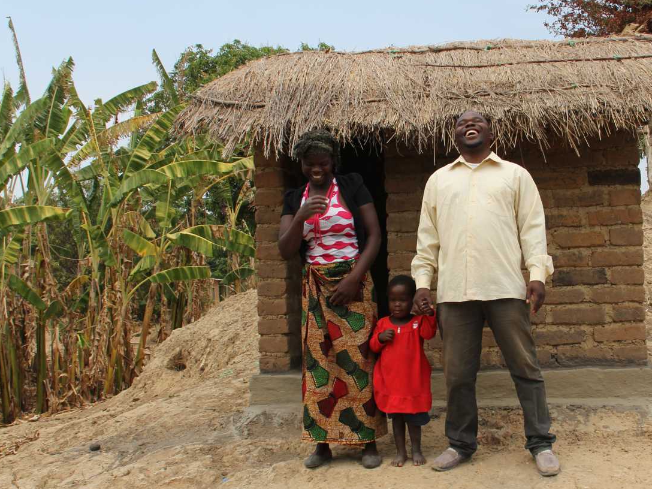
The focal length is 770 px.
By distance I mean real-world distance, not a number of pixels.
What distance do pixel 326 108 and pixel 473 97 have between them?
2.74 feet

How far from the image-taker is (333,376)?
3.89 m

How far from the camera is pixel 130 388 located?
7.14 meters

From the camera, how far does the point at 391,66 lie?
4745 millimetres

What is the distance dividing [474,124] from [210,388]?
3.20 metres

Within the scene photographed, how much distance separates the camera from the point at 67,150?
757 centimetres

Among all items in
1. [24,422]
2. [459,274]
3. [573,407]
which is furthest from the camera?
[24,422]

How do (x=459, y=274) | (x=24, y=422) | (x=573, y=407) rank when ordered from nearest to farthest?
(x=459, y=274) → (x=573, y=407) → (x=24, y=422)

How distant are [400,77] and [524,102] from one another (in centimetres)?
77

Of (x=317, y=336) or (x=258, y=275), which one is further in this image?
(x=258, y=275)

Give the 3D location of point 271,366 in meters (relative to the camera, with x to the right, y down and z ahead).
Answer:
(-0.34, 0.77, 4.89)

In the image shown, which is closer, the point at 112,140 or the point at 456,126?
the point at 456,126

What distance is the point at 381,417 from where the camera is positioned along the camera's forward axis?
3.94 m

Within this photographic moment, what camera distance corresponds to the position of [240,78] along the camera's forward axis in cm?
483

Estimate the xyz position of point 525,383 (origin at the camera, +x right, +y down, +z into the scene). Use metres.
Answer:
(0.95, 0.66, 3.56)

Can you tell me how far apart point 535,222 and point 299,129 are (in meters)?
1.50

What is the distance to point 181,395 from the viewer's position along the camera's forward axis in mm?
5850

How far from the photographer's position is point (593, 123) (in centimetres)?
423

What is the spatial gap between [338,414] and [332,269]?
744 mm

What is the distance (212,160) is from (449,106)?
301 cm

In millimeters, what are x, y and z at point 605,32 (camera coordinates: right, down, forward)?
(4438, -3372, 12002)

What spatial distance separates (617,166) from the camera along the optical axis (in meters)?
4.51

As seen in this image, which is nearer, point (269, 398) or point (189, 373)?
point (269, 398)
